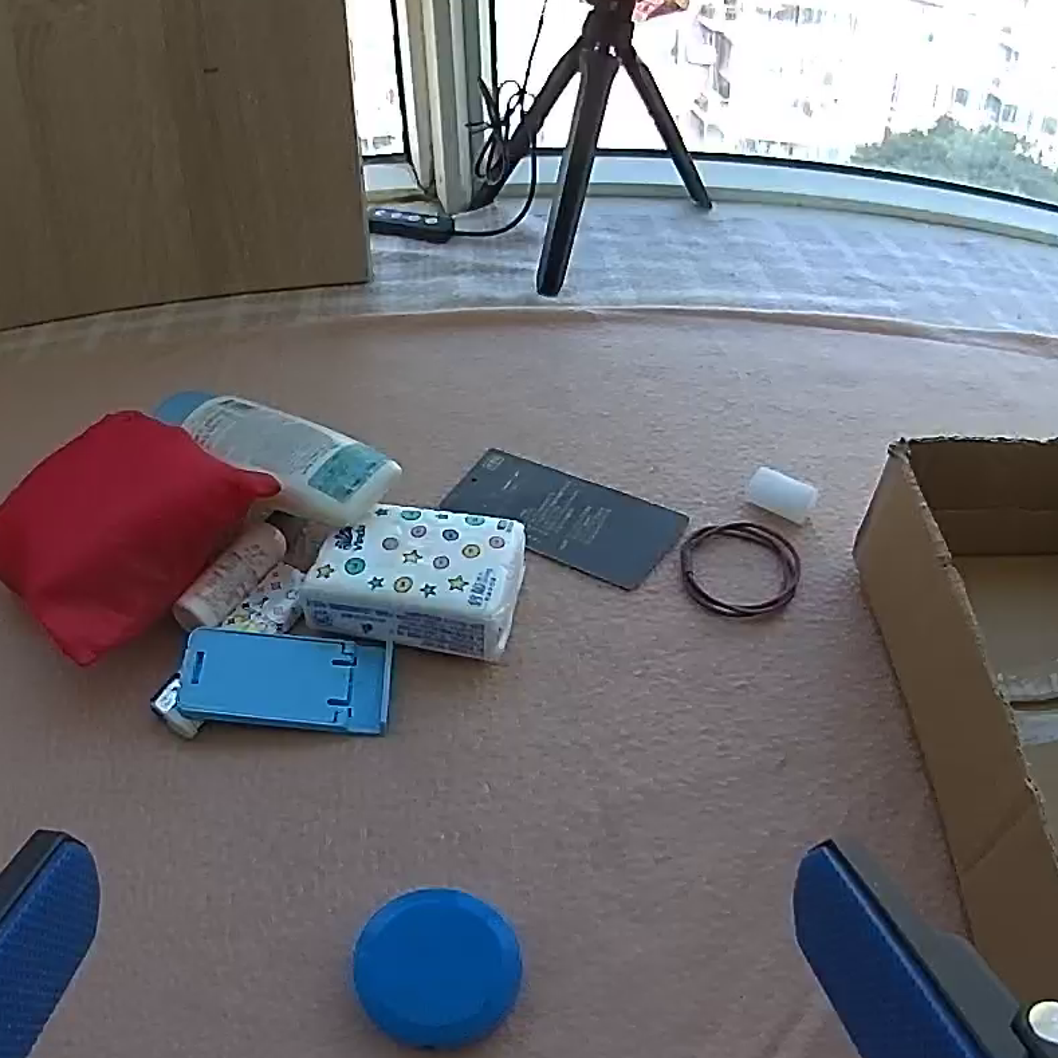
1. The blue round lid at x=436, y=962 — depth? Measure in inches.
8.9
2. What does the dark card at x=585, y=526 measure lengthwise? Measure in inches.
3.8
